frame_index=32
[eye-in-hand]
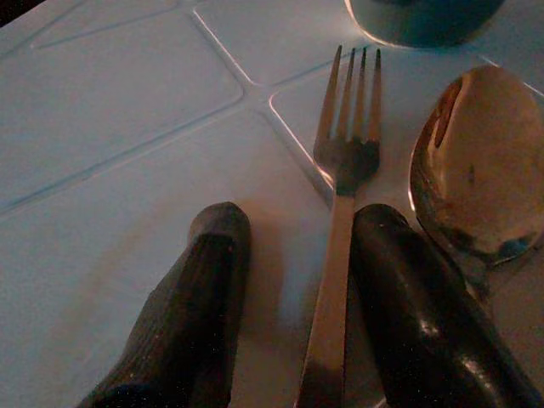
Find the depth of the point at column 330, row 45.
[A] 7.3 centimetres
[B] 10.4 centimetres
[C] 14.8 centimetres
[C]
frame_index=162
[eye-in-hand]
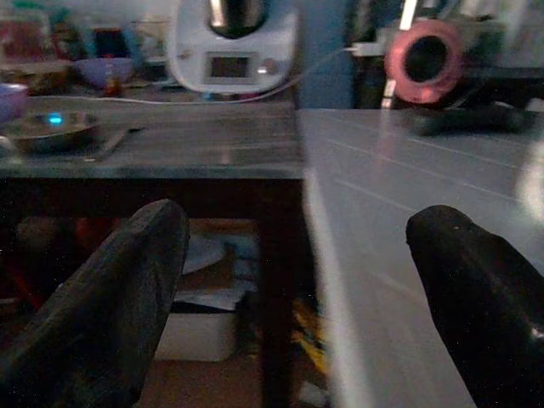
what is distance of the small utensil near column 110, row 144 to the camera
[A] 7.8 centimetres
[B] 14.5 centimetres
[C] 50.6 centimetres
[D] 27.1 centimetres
[C]
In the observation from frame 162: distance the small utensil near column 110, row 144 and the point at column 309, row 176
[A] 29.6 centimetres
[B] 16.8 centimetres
[A]
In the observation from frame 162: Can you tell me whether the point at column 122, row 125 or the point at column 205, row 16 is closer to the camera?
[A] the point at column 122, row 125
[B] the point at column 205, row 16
[A]
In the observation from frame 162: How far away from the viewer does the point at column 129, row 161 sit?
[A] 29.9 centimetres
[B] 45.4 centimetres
[B]
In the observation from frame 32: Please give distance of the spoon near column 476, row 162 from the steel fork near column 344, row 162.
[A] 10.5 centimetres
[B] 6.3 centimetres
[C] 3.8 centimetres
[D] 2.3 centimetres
[C]
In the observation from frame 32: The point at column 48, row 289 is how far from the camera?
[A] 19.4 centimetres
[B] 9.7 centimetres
[B]
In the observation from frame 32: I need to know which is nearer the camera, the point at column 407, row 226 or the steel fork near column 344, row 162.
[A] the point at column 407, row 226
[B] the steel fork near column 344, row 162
[A]
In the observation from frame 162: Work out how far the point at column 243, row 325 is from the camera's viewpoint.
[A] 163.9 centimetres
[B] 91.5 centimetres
[B]
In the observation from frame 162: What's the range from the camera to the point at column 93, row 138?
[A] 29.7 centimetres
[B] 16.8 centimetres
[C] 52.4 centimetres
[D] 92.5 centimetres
[C]
